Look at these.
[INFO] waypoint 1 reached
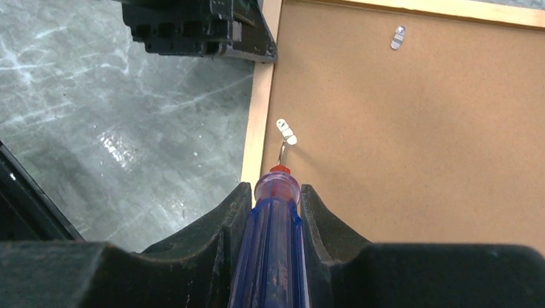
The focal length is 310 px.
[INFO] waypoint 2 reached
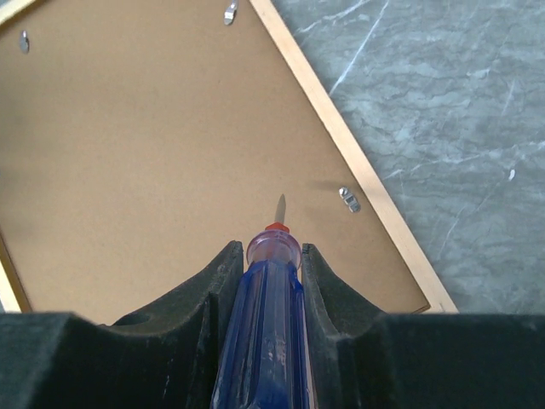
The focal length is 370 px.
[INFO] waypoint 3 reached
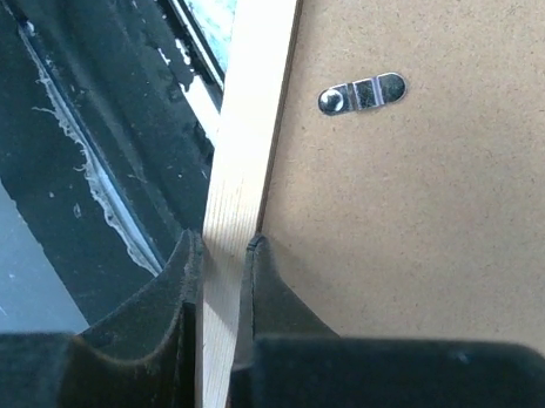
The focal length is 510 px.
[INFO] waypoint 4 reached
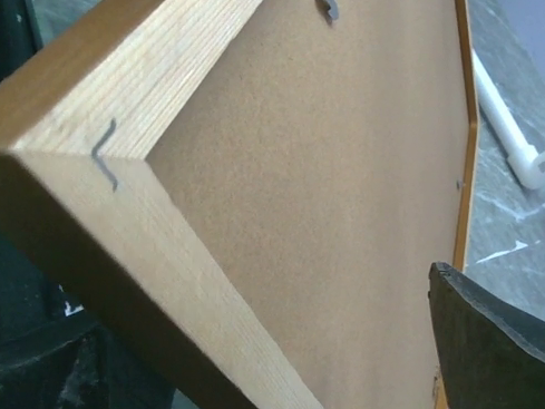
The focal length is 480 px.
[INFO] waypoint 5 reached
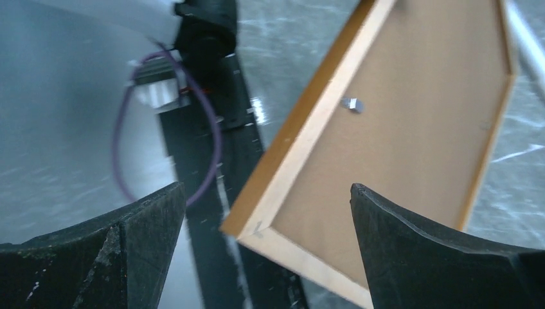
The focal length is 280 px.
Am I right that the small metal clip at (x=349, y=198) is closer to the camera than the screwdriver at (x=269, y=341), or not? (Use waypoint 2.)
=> no
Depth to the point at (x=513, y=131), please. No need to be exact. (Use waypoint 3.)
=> 0.14m
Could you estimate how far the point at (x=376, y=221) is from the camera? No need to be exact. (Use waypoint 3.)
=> 0.15m
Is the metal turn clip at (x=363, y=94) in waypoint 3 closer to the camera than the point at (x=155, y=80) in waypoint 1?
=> yes
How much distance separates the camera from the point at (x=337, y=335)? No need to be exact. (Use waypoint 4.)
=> 0.17m
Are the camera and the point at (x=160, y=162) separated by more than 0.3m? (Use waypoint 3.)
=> no
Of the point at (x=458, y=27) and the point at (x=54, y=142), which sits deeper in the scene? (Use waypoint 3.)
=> the point at (x=54, y=142)
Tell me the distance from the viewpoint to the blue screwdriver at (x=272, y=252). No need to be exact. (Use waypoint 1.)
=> 0.10m
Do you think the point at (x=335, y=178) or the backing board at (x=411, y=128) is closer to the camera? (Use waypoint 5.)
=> the point at (x=335, y=178)
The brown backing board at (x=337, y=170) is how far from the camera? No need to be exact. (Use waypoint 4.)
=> 0.17m
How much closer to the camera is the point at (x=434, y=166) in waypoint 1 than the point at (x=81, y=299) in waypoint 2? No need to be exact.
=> 0.07m
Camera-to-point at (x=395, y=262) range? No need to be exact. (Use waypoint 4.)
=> 0.24m
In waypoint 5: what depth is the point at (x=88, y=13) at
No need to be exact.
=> 0.26m
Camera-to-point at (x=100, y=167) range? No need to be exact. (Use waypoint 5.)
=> 0.37m
